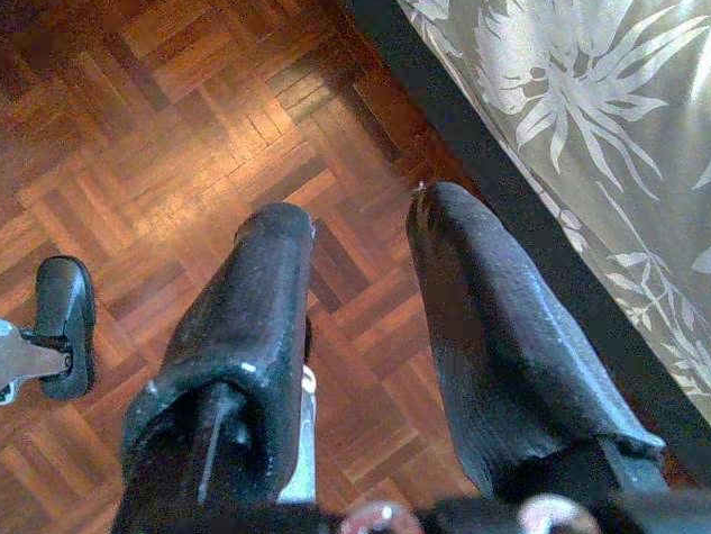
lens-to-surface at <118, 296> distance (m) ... 0.664
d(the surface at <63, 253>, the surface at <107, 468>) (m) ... 0.331
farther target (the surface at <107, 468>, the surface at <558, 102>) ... surface at <107, 468>
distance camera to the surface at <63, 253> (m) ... 0.655
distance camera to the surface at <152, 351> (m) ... 0.672
